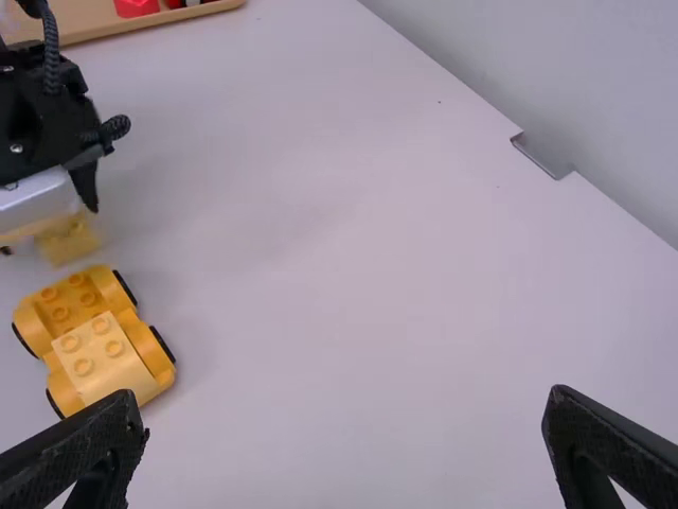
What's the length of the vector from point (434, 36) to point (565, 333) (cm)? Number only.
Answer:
38.0
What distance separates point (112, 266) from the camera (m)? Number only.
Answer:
0.283
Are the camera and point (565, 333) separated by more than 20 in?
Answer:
No
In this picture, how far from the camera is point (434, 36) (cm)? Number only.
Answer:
49.7
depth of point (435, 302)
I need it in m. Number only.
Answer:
0.303
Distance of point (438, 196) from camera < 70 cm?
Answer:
Yes
